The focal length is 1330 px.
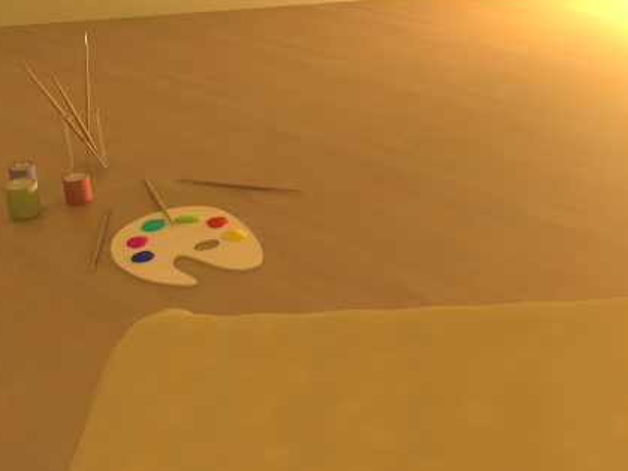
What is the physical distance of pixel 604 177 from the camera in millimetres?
2881

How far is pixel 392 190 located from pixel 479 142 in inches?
12.6

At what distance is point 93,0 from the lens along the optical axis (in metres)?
4.34

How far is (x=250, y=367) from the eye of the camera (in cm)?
147

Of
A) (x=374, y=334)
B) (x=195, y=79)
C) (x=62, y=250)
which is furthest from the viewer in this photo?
(x=195, y=79)

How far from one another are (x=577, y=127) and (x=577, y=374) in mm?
1815

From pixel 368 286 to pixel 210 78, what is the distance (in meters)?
1.36

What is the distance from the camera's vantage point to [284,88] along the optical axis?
3579 millimetres

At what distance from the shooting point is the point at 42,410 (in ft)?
7.30

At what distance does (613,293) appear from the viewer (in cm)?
242

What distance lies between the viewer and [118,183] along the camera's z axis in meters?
3.08

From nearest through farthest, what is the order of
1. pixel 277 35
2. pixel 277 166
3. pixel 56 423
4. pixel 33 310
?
1. pixel 56 423
2. pixel 33 310
3. pixel 277 166
4. pixel 277 35

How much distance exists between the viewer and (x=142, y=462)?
1.33 m

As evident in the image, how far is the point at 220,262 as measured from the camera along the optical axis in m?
2.66

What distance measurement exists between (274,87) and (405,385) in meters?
2.26

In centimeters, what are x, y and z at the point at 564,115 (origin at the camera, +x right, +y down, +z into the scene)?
(61, -29, 322)

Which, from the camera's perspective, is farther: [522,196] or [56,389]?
[522,196]

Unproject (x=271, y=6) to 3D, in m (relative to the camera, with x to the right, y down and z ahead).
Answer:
(-0.14, -0.75, 4.32)

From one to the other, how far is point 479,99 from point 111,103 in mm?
996

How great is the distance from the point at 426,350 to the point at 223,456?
278 mm

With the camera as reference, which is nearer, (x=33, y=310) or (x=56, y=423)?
(x=56, y=423)

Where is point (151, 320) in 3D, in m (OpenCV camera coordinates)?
(-0.20, 0.10, 1.60)

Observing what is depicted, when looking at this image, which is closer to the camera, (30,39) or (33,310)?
(33,310)
